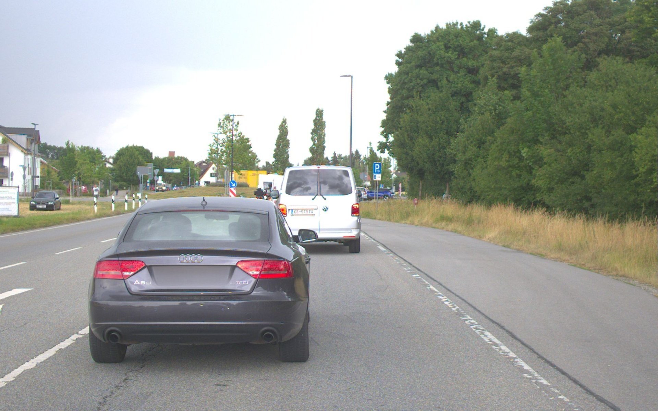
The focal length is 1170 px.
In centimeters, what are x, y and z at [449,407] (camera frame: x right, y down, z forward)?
(85, 141, 811)

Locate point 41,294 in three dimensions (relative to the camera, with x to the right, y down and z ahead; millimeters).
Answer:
(-3996, 1299, 16465)

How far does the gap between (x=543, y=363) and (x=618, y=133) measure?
1302 inches

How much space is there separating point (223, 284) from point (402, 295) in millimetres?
7592

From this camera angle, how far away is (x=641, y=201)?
37302 mm

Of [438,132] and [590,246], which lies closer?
[590,246]

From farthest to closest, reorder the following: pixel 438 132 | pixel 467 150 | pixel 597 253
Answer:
pixel 438 132 → pixel 467 150 → pixel 597 253

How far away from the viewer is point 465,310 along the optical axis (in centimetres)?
1435

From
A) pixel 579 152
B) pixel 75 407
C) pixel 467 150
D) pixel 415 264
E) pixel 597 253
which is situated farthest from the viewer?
pixel 467 150

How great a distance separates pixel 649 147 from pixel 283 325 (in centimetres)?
3023

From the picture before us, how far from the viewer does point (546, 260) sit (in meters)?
26.1

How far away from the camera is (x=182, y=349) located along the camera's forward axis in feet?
29.0

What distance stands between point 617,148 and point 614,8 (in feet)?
112

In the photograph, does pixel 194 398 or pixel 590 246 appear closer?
pixel 194 398

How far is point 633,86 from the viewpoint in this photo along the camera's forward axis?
126 ft

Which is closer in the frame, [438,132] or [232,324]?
[232,324]

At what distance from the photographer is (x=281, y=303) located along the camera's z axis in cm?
895

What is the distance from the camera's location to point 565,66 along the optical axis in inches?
1888

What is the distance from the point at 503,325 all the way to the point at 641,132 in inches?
1092

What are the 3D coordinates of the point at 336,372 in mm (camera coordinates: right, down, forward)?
(81, 1382, 9553)

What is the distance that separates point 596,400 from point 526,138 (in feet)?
136

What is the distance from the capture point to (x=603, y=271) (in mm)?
23373

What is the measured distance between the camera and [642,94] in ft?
124
